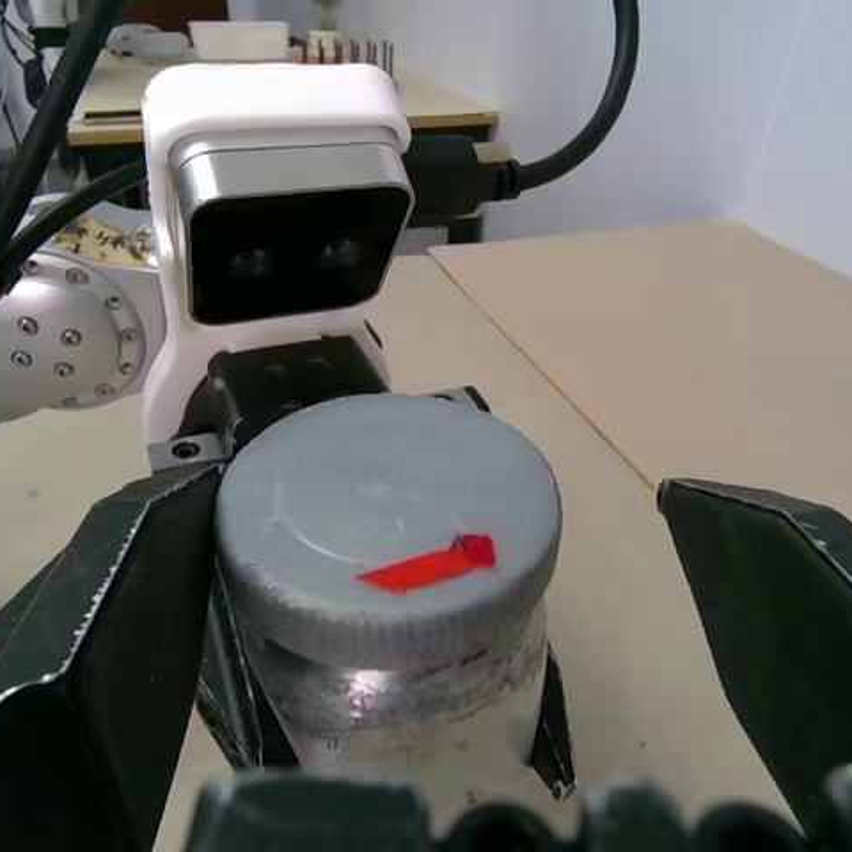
Is the grey ribbed lid seen at x=391, y=515's width bigger than 0.02 m? (Y/N)
Answer: Y.
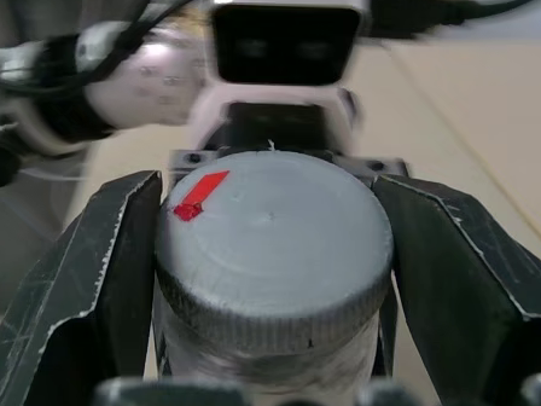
Is the lid seen at x=272, y=245's width bigger than 0.02 m? (Y/N)
Answer: Y.
